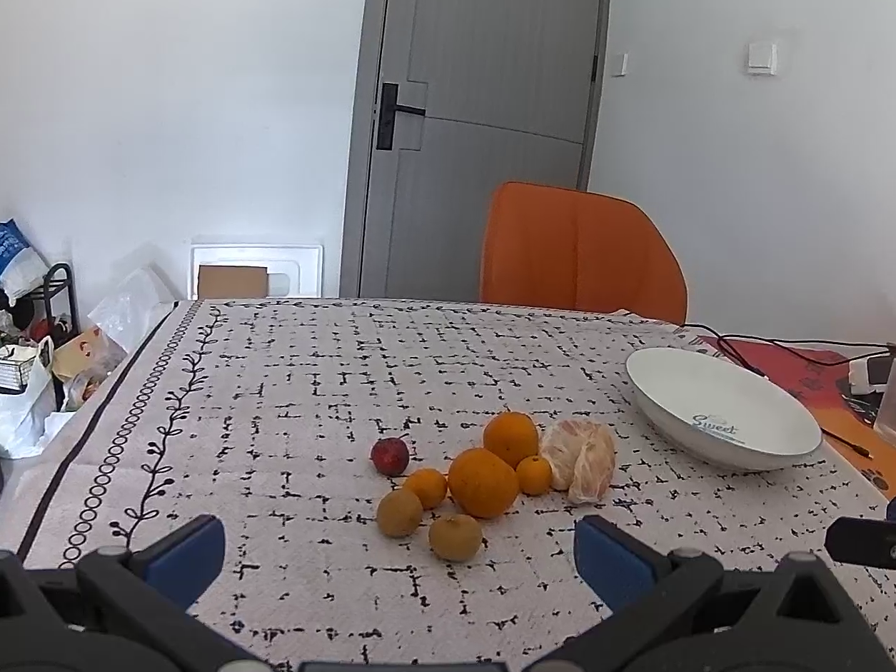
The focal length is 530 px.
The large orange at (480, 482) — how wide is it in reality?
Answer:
Approx. 43mm
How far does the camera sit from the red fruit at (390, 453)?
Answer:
Approx. 336mm
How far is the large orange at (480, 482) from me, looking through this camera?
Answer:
Approx. 299mm
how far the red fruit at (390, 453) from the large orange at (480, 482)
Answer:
Approx. 65mm
